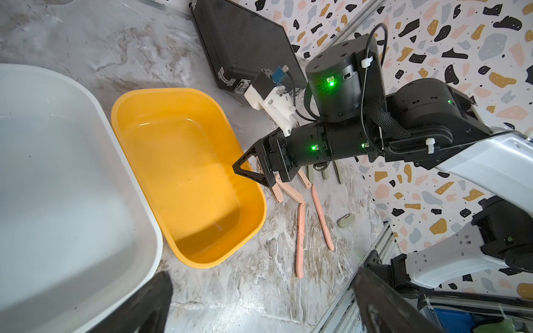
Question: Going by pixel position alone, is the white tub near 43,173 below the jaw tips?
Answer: No

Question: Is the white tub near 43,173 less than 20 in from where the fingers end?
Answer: Yes

